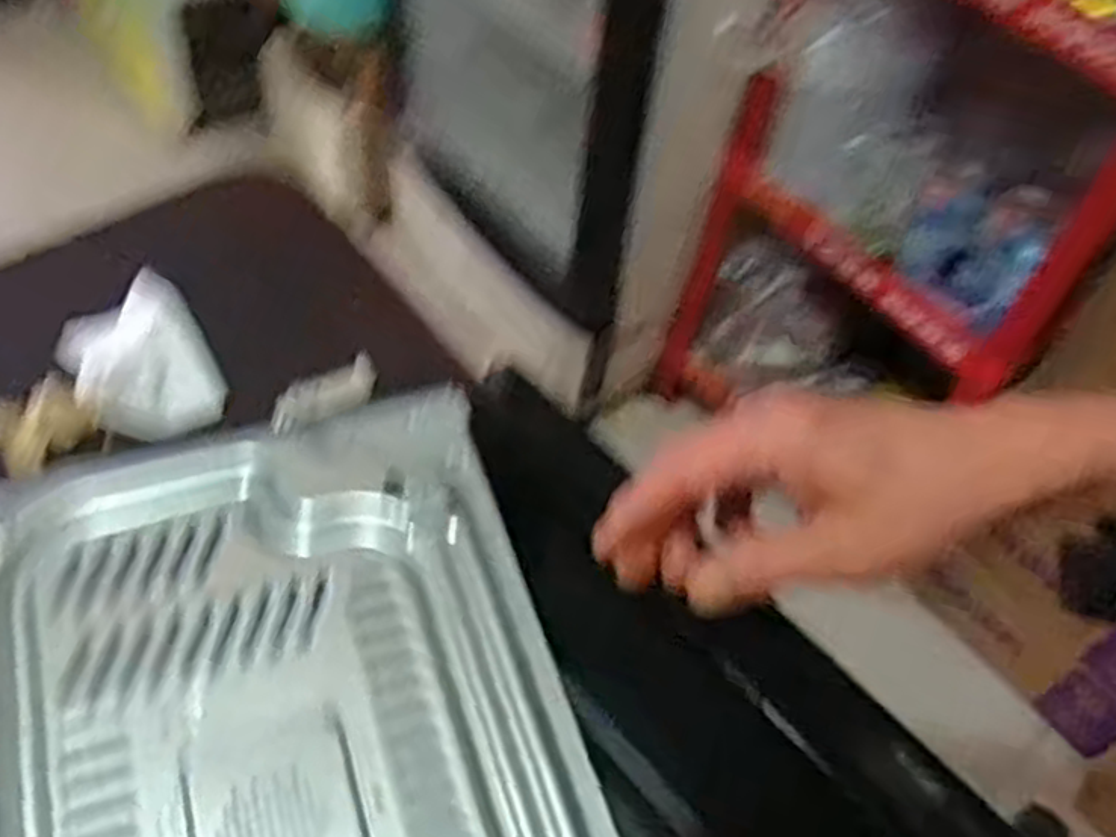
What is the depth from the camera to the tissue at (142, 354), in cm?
77.3
